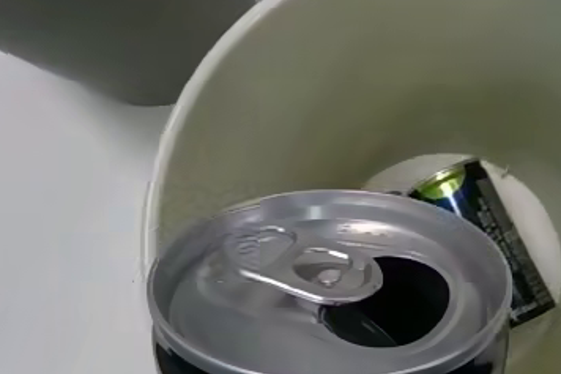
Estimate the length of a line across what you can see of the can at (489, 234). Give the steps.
Actual size ≈ 11.1 cm
Edge pixels: (440, 172), (548, 310)
Size in pixels = √((548 − 440)² + (310 − 172)²) = 175 px
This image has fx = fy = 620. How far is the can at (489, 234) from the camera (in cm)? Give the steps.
Depth = focal length × actual size / size in pixels = 620 × 11.1 / 175 = 39.3 cm
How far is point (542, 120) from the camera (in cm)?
32.2
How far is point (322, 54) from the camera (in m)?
0.265
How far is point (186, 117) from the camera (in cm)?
22.3
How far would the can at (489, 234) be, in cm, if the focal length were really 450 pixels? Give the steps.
Depth = focal length × actual size / size in pixels = 450 × 11.1 / 175 = 28.5 cm
